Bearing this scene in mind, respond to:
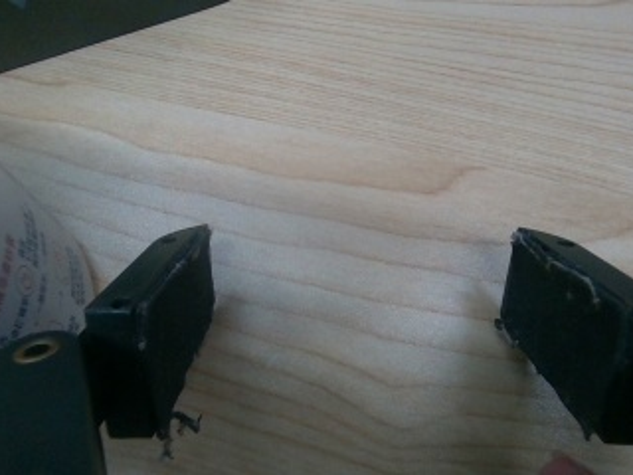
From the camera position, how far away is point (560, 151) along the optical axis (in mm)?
128

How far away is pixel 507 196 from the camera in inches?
4.75

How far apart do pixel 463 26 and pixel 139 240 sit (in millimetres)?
134

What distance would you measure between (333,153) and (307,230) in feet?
0.090

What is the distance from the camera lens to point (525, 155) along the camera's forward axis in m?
0.128

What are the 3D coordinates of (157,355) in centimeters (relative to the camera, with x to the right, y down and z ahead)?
(-2.5, 1.8, 6.7)

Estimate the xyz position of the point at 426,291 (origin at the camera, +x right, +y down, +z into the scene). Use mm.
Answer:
(27, 14, 107)

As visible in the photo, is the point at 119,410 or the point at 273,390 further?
the point at 273,390

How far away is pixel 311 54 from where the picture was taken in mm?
149

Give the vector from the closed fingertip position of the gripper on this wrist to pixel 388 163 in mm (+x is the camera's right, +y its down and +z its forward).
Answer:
(13, -28, 14)

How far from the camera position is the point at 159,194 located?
0.121 metres

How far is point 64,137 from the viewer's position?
132 mm

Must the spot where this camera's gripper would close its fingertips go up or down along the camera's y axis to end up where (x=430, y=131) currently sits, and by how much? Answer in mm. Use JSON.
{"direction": "up", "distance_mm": 39}

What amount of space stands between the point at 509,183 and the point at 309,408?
0.272 ft

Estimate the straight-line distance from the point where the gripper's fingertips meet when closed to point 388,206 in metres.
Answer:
0.020

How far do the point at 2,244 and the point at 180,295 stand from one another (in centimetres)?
3.3

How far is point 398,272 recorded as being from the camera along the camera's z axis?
11.0 cm

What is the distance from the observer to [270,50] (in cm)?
15.1

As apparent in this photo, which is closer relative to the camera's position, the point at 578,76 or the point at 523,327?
the point at 523,327

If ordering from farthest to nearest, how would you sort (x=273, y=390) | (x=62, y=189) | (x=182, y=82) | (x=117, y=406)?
(x=182, y=82) → (x=62, y=189) → (x=273, y=390) → (x=117, y=406)

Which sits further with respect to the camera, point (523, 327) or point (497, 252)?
point (497, 252)

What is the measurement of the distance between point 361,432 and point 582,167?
0.099 m

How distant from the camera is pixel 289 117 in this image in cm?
13.5

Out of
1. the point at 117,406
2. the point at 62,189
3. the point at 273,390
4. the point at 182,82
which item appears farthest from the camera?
the point at 182,82

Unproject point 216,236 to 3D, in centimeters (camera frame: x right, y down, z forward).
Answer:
(-2.7, 0.0, 11.5)

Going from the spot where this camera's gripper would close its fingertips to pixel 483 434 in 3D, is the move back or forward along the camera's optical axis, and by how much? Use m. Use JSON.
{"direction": "back", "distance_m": 0.020}

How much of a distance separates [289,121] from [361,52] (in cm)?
4.0
